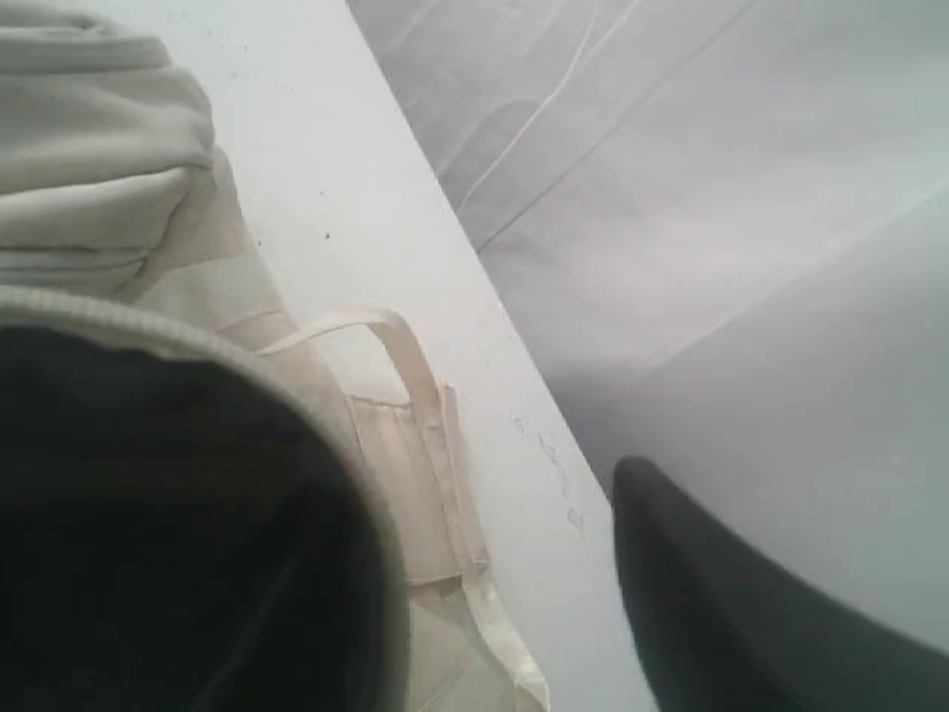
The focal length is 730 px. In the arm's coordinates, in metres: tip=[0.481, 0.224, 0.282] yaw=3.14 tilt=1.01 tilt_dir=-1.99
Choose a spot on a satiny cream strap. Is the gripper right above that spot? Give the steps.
Satiny cream strap: at (429, 416)
Spot straight below the gripper: (123, 667)
Error right in the picture ≈ 0.139 m
Error up in the picture ≈ 0.144 m
Picture right, in the arm's axes = (cos(yaw), sin(yaw)) = (cos(3.14), sin(3.14)) = (-1.000, 0.002)
Picture up, in the arm's axes = (-sin(yaw), cos(yaw)) = (-0.002, -1.000)
Move = error right × picture right + error up × picture up = 0.139 × (-1.000, 0.002) + 0.144 × (-0.002, -1.000) = (-0.139, -0.144) m
Goal = tip + move = (0.481, 0.224) + (-0.139, -0.144) = (0.342, 0.080) m
Length of the move = √((-0.139)² + (-0.144)²) = 0.200 m
Lined up (within 0.02 m)? 0.200 ≥ 0.02, so no
